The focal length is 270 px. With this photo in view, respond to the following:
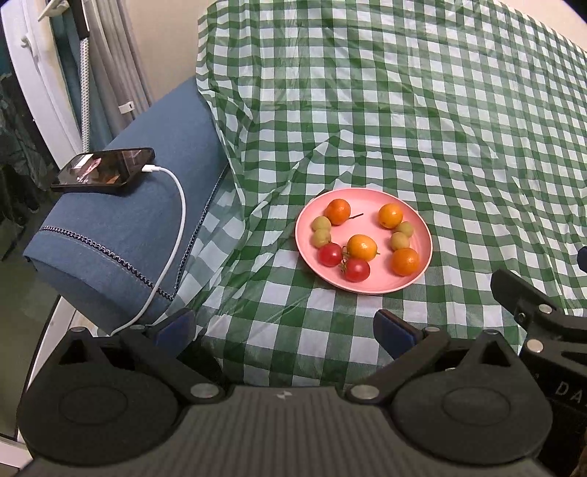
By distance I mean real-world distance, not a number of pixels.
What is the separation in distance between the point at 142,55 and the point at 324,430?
46.78 inches

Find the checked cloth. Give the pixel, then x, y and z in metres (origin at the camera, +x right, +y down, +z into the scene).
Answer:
(440, 128), at (0.359, -0.269, 0.519)

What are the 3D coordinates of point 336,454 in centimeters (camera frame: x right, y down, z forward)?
(0.9, 3.9, 3.9)

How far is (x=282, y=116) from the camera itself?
0.575m

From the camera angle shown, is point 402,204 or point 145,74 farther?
point 145,74

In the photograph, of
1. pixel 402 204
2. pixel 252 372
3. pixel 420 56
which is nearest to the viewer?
pixel 252 372

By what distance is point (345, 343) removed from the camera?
30.2cm

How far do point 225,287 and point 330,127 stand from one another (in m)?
0.441

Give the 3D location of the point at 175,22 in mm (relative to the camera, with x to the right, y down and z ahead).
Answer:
(-389, -781, 659)

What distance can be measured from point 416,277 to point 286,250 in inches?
7.27

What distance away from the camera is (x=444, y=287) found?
327 mm

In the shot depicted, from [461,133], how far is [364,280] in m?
0.456

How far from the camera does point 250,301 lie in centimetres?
34.2

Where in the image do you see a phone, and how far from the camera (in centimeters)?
(105, 171), 27.4 centimeters

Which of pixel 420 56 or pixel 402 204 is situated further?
pixel 420 56

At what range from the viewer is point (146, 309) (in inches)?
10.17

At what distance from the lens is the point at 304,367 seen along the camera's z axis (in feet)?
0.962

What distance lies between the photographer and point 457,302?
0.309 meters

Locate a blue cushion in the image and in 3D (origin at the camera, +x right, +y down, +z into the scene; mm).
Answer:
(121, 220), at (-178, -26, 256)

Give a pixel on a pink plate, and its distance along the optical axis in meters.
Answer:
(418, 228), 0.381 meters

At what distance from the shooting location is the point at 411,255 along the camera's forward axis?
333mm
